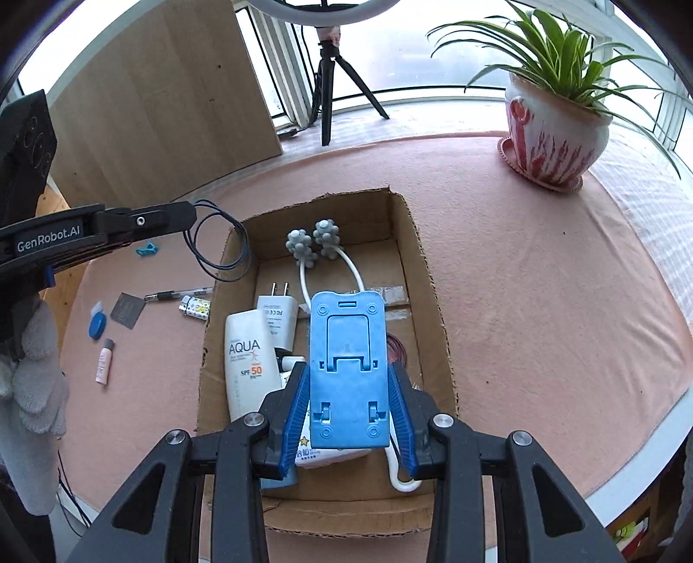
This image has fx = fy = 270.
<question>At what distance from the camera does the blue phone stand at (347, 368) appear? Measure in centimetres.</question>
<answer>12.2 centimetres</answer>
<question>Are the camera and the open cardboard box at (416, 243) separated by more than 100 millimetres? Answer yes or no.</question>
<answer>yes</answer>
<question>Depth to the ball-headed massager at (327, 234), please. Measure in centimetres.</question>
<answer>23.5 centimetres</answer>
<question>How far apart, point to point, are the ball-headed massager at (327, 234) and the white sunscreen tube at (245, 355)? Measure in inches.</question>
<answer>4.9 inches</answer>
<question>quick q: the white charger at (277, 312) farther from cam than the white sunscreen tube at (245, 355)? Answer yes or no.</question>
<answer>yes</answer>
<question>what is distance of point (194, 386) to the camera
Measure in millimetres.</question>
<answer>239 millimetres</answer>
